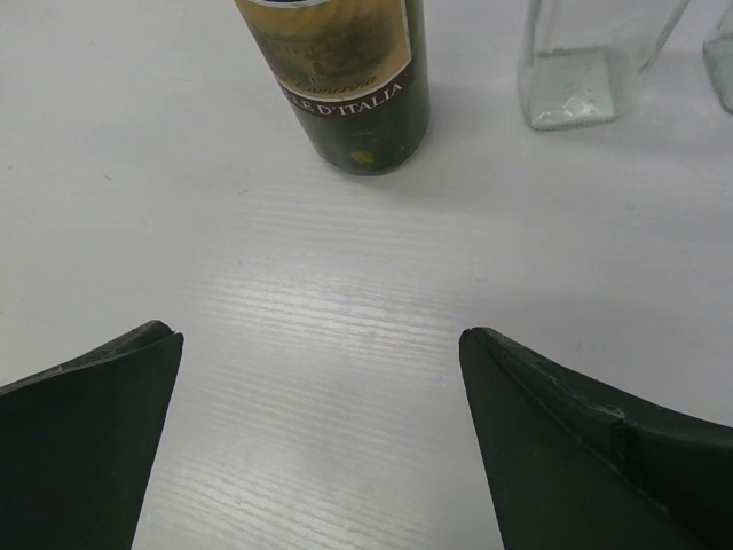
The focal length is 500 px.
**Question:** Is the dark bottle left or right of the gripper, and by how much? (Unit: mm)
**Answer:** Right by 8 mm

**Question:** How much approach distance remains between the fingertips and the dark bottle?
(1) 227 mm (2) 104 mm (3) 497 mm
**Answer:** 2

